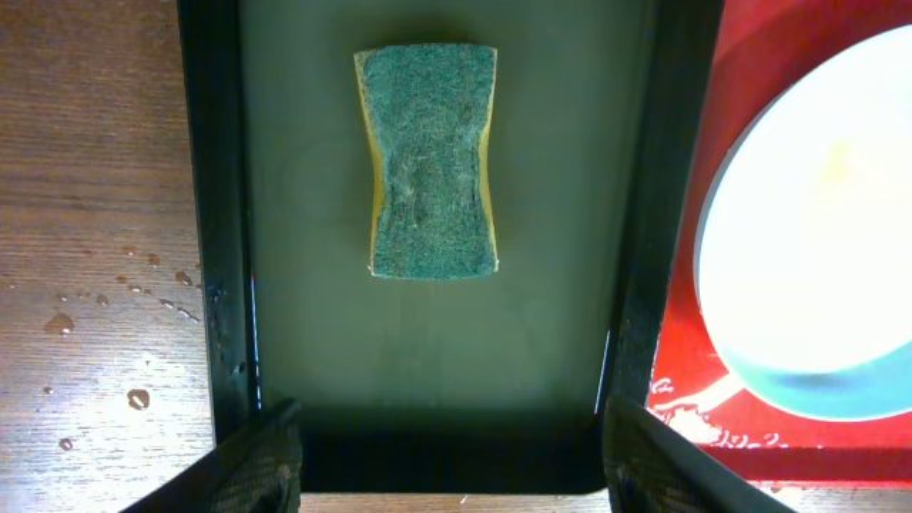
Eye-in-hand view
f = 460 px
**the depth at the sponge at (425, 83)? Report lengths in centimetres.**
approx. 17.6 cm

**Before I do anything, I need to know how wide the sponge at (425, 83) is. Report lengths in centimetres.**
approx. 4.5 cm

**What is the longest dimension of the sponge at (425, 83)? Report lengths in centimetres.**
approx. 9.1 cm

